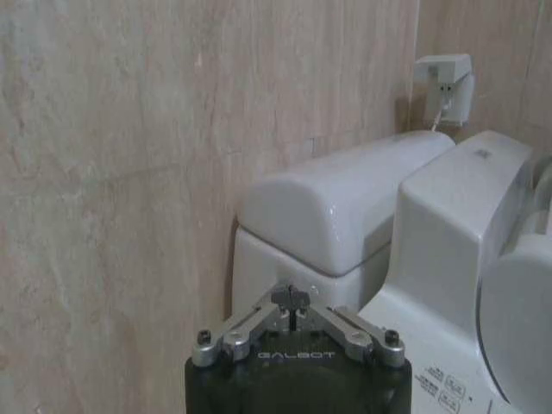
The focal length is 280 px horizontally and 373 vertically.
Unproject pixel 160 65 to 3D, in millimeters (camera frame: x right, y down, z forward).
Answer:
(-122, -113, 286)

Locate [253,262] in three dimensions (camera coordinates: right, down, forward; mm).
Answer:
(-32, 45, 334)

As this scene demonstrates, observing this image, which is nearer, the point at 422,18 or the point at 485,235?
the point at 485,235

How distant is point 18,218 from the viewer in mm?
219

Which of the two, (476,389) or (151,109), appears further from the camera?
(151,109)

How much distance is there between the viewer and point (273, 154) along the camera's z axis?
0.425m

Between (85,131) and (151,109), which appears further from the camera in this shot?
(151,109)

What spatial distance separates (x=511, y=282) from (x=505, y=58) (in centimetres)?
69.4

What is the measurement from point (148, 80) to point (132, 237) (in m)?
0.120

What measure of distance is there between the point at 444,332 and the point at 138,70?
1.058ft

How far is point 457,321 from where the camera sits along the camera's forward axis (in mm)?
213

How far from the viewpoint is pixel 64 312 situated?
0.815ft

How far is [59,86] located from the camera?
0.229 meters

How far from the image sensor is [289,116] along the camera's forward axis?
1.448 ft

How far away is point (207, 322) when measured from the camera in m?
0.365

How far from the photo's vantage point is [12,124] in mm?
211

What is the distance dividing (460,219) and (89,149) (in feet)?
1.022

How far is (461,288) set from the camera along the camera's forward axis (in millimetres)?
207

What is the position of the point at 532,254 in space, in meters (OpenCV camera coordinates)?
(0.165, 0.021, 0.181)

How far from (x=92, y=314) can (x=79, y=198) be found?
0.084 m

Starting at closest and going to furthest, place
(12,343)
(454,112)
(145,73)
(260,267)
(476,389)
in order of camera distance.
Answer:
(476,389), (12,343), (145,73), (260,267), (454,112)

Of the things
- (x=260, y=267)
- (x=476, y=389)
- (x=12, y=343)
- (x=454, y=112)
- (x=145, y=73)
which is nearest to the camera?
(x=476, y=389)

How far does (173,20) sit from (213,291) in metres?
0.243
